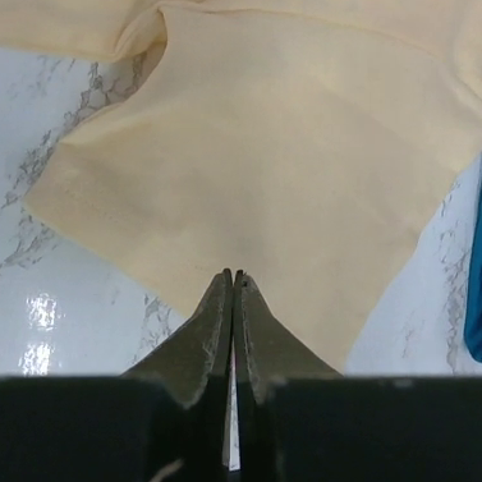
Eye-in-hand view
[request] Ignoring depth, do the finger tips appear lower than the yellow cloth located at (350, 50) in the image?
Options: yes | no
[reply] yes
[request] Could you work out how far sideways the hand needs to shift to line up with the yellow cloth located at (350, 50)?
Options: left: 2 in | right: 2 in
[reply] right: 2 in
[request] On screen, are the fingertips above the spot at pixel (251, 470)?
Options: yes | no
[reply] yes
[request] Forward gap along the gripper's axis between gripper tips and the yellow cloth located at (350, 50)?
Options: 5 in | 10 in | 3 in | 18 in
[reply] 5 in
